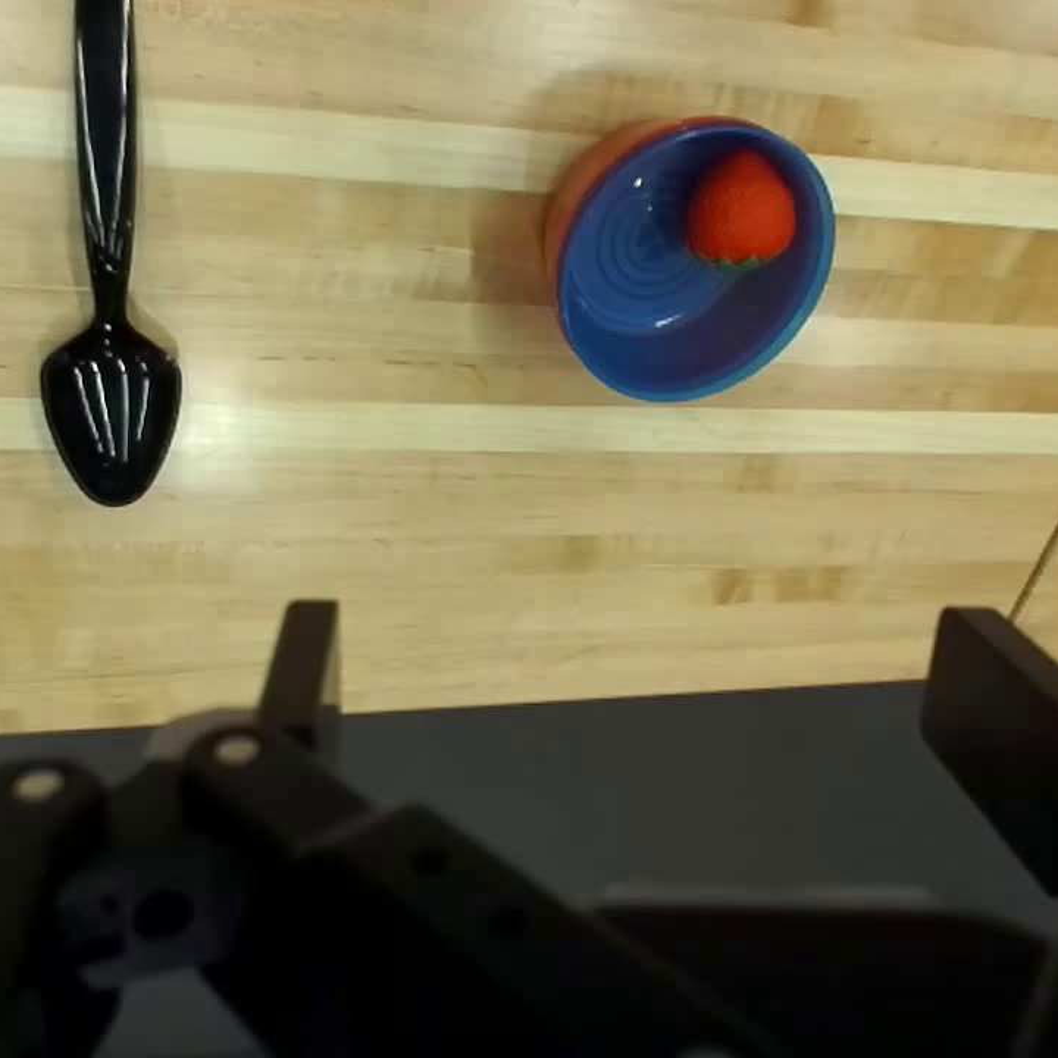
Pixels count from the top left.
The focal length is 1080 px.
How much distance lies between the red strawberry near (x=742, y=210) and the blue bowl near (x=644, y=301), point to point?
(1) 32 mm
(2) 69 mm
(2) 69 mm
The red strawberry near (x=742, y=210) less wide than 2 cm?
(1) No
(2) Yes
(1) No
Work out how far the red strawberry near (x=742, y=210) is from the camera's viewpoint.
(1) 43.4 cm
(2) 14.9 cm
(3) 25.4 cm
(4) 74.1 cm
(1) 43.4 cm
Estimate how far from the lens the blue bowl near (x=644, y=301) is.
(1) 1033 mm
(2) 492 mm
(2) 492 mm
